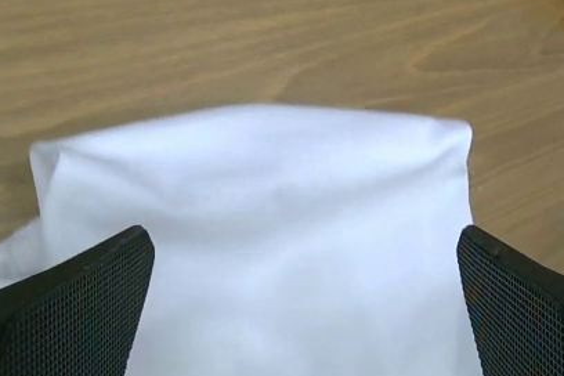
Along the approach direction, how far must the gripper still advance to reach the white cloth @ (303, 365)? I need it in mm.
~10 millimetres
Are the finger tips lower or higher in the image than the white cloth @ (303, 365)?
higher
